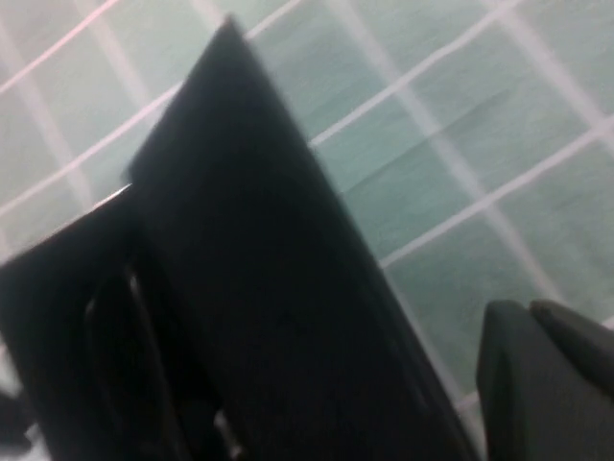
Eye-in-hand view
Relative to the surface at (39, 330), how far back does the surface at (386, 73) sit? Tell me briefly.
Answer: The surface at (386, 73) sits 30 mm further back.
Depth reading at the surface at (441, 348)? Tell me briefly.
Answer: Roughly 192 mm.
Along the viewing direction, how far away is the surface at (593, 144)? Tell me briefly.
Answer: Roughly 189 mm from the viewpoint.
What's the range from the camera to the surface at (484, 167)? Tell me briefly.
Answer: About 198 mm.
